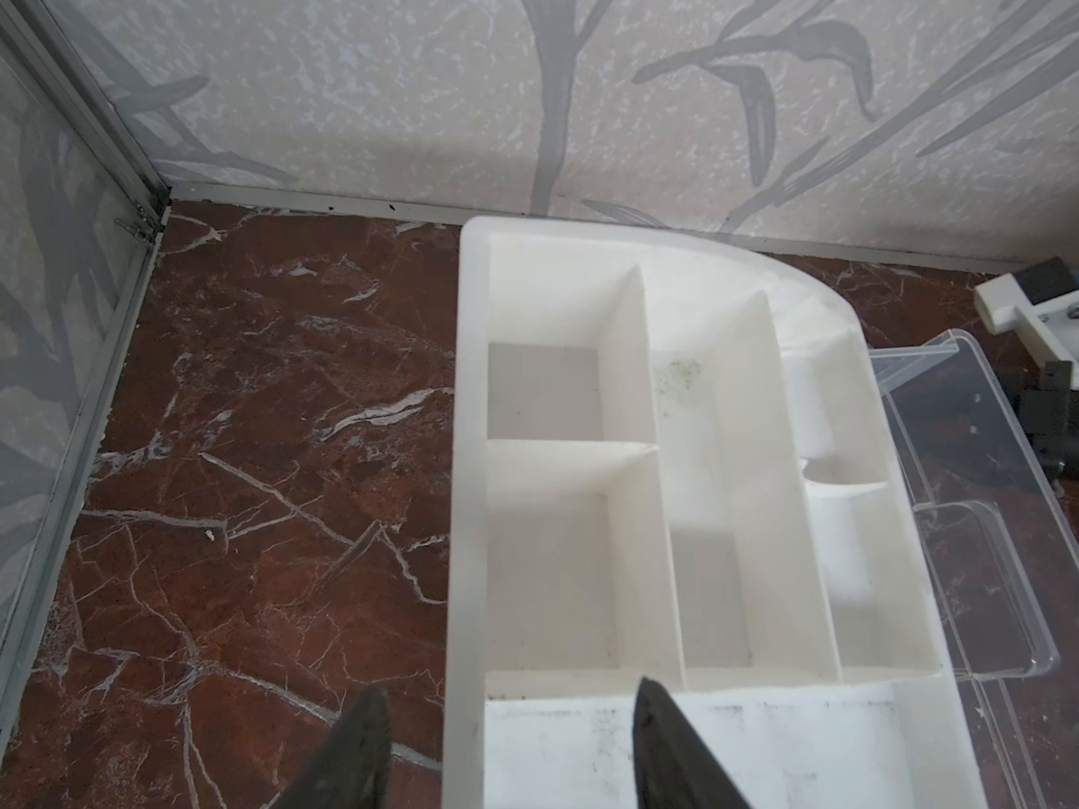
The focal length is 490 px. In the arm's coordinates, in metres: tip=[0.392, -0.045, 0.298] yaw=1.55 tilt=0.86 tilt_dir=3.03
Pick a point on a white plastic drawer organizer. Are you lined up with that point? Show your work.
White plastic drawer organizer: at (686, 534)
Where the gripper would land if it went straight down: (500, 696)
Gap right in the picture ≈ 0.076 m
Gap up in the picture ≈ 0.047 m
Picture right, in the arm's axes = (cos(yaw), sin(yaw)) = (cos(1.55), sin(1.55)) = (0.021, 1.000)
Picture up, in the arm's axes = (-sin(yaw), cos(yaw)) = (-1.000, 0.021)
Move = gap right × picture right + gap up × picture up = 0.076 × (0.021, 1.000) + 0.047 × (-1.000, 0.021) = (-0.045, 0.077) m
Goal = tip + move = (0.392, -0.045) + (-0.045, 0.077) = (0.347, 0.032) m
Length of the move = √((-0.045)² + 0.077²) = 0.089 m
Lined up (within 0.02 m)? 0.089 ≥ 0.02, so no
